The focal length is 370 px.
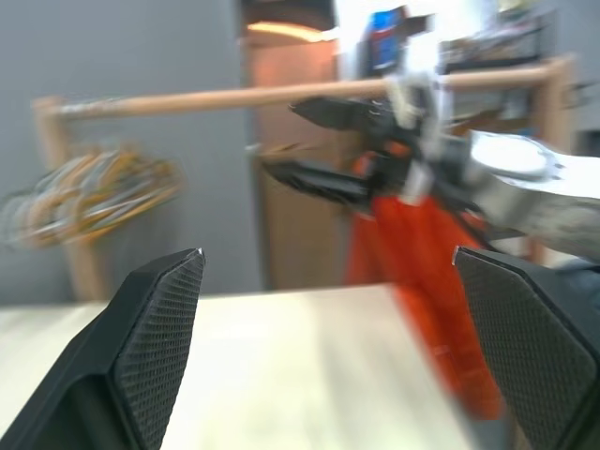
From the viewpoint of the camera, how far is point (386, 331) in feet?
1.49

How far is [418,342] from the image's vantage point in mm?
430

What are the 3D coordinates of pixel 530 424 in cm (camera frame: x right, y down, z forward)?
(4.5, 3.8, 7.2)

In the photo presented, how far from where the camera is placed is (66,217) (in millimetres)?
475

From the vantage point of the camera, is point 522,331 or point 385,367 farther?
point 385,367

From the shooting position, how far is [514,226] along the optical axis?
27.3 cm

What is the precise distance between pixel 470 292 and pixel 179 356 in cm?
7.4

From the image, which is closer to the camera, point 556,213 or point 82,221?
point 556,213

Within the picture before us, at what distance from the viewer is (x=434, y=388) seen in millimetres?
354

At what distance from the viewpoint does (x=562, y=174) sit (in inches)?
10.36

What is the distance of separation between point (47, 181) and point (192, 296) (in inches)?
21.29

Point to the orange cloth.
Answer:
[412, 244]

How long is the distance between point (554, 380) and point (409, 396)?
0.32 meters

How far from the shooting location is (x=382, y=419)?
322mm

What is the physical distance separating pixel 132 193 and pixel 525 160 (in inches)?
21.43

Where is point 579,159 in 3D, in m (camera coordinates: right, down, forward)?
(0.212, -0.052, 0.277)

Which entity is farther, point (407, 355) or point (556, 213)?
point (407, 355)

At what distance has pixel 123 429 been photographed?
0.205ft
